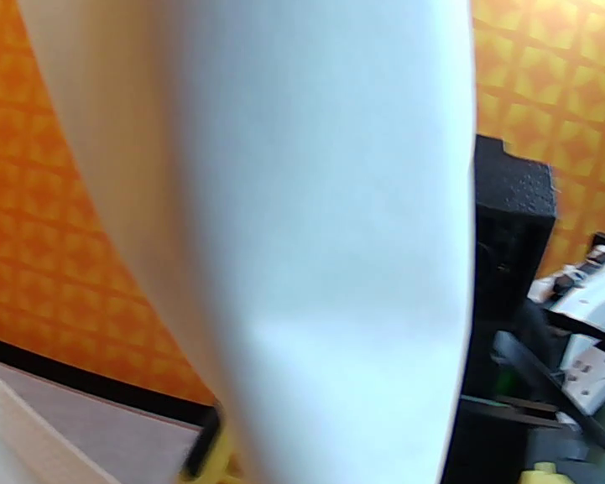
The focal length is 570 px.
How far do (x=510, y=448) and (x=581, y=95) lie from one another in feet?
1.96

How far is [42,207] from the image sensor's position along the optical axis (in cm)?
71.5

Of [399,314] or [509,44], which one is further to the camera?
[509,44]

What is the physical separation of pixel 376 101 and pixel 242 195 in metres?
0.01

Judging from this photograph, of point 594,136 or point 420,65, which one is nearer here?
point 420,65

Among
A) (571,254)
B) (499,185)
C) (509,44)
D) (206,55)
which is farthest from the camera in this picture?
(571,254)

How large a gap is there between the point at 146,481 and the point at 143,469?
0.02 metres

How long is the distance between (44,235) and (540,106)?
68.1 centimetres

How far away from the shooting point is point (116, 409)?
0.71 meters

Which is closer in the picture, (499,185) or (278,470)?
(278,470)

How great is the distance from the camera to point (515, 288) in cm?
14.9

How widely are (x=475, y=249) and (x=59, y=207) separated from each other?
68.5 cm

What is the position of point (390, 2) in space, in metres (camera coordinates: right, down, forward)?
(0.006, -0.017, 0.038)

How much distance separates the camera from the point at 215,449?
14.9 centimetres

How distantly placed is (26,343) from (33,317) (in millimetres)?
53

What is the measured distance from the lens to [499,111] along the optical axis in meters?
0.65

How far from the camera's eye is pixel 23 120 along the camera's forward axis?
26.81 inches

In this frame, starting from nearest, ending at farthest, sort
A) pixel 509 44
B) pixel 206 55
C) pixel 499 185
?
pixel 206 55, pixel 499 185, pixel 509 44

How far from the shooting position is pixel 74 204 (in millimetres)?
711

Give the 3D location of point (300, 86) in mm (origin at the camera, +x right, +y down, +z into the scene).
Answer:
(0, -11, 39)

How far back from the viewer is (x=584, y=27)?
0.60 metres

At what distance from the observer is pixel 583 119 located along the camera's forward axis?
0.64 m

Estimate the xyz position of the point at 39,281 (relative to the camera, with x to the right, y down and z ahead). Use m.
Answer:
(-0.382, 0.059, 0.749)
